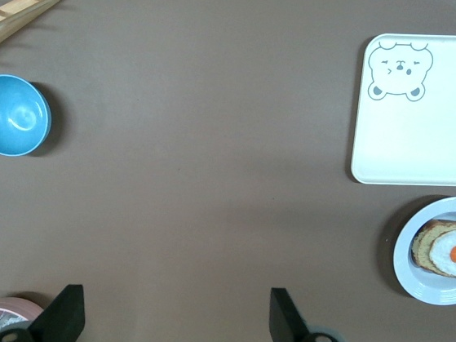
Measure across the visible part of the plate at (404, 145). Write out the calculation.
Physical size ~ 26.9 cm
Edges: (403, 34), (403, 184)
Apparent size = 184 - 34 = 150 px
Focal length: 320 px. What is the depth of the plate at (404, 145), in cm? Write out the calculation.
Distance = focal length * physical size / apparent size = 320 * 26.9 / 150 = 57.4 cm
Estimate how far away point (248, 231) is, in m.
0.621
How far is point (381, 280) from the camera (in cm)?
64.2
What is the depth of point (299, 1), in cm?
54.3
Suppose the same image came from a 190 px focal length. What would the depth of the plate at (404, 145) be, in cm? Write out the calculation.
Distance = focal length * physical size / apparent size = 190 * 26.9 / 150 = 34.1 cm
